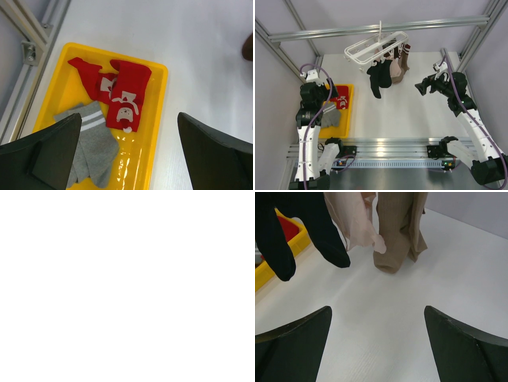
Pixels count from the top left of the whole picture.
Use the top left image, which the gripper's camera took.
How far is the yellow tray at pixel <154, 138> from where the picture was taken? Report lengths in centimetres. 34.4cm.
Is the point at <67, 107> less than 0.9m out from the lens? Yep.
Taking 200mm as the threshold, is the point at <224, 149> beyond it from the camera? Nope.
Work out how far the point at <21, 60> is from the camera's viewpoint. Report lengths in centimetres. 41.4cm.
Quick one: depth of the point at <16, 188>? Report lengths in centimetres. 6.9cm.
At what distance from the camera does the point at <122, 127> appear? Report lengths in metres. 0.393m.
